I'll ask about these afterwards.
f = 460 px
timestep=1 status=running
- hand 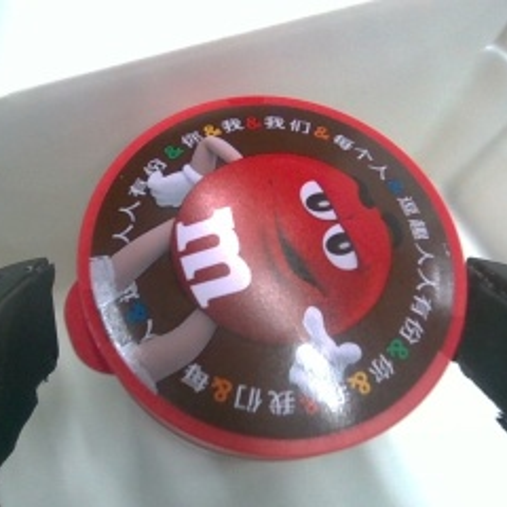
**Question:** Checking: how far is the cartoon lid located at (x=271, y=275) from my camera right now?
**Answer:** 7.1 centimeters

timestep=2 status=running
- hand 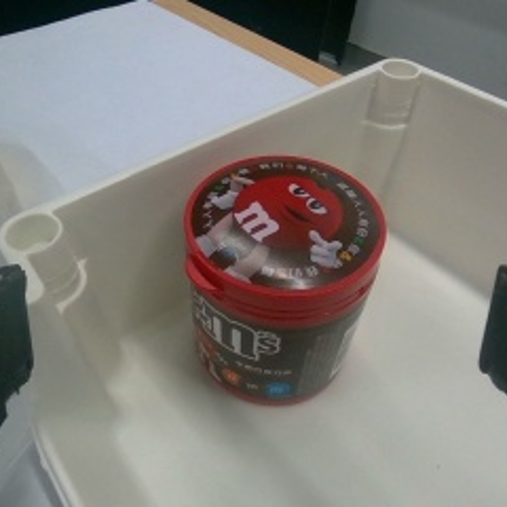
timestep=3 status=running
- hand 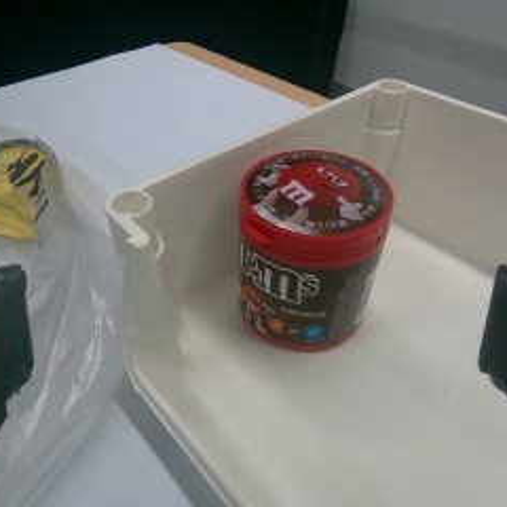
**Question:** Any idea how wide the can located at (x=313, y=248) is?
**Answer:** 5.8 centimeters

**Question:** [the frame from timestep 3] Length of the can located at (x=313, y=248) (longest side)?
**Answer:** 9.2 centimeters

